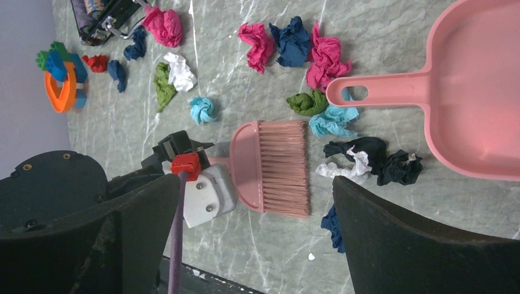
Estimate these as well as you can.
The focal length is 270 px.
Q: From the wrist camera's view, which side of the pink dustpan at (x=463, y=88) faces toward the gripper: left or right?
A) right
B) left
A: B) left
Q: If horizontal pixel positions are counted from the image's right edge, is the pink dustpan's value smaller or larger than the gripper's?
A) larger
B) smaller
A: B) smaller
